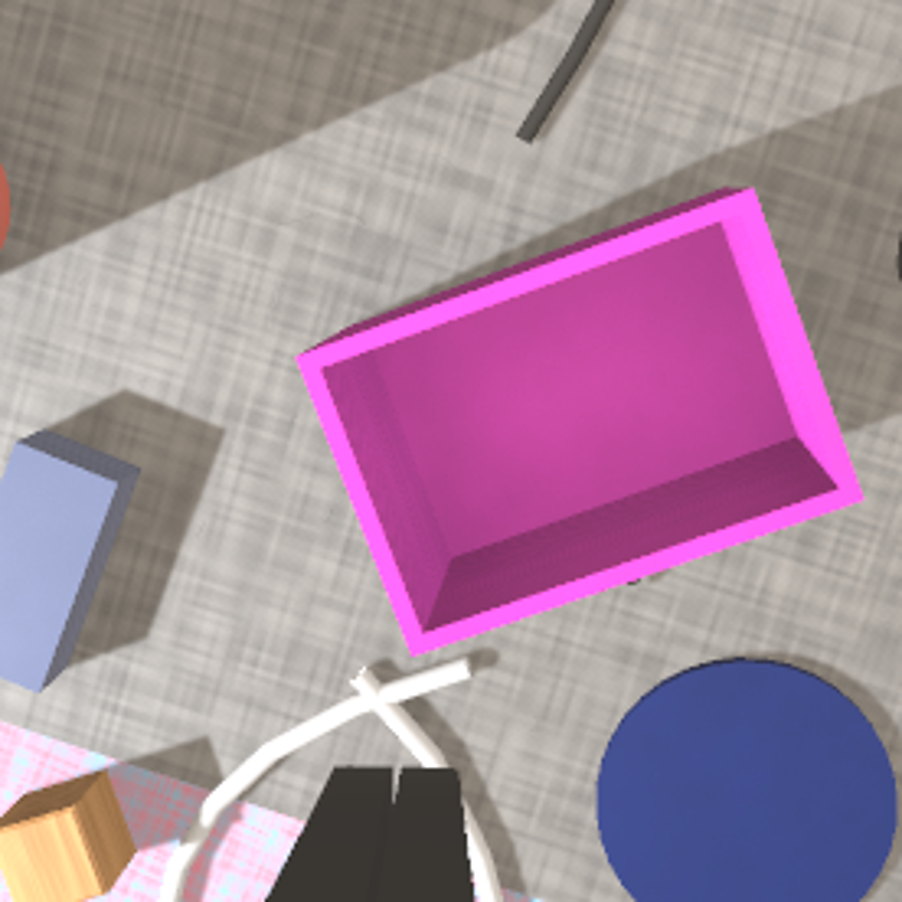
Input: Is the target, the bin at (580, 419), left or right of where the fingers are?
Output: Right.
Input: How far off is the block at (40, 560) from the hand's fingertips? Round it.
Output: 0.30 m.
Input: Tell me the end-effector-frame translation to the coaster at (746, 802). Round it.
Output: Right: 0.08 m, down: 0.16 m, forward: 0.26 m.
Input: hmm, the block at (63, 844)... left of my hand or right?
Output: Left.
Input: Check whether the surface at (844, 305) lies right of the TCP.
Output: Yep.
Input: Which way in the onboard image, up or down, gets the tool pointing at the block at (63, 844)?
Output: Down.
